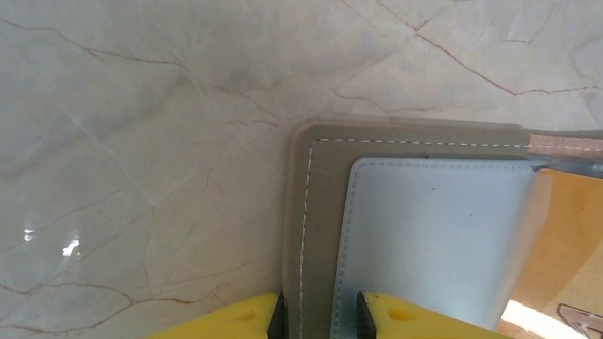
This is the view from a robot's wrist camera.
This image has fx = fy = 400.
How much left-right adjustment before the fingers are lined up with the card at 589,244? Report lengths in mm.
right by 65 millimeters
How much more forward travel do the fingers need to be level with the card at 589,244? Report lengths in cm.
1.0 centimeters
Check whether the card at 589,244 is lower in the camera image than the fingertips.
no
